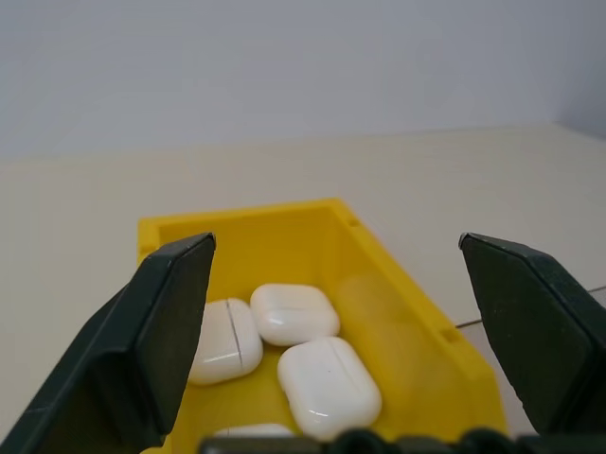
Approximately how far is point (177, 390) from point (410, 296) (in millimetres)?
130

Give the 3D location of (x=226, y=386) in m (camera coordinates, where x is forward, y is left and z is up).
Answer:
(0.206, 0.043, -0.088)

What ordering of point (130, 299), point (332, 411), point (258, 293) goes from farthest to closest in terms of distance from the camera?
point (258, 293) > point (332, 411) > point (130, 299)

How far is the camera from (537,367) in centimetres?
7.0

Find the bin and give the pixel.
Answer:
[416, 341]

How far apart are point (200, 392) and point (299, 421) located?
60 mm

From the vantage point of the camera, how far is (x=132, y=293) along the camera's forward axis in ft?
0.216

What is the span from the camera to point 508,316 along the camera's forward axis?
0.079 meters

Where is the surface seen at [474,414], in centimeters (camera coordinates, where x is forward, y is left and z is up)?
(13.5, -6.3, -6.8)

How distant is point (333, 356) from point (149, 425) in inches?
5.61

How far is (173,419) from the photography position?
7.1 cm

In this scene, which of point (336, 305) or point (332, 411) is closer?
point (332, 411)

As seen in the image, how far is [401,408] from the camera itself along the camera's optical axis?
186 millimetres

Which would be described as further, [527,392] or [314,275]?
[314,275]

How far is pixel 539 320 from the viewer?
7.0cm

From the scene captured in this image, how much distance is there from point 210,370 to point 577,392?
0.169m

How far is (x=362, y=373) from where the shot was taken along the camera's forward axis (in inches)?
7.66

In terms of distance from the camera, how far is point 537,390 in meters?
0.070
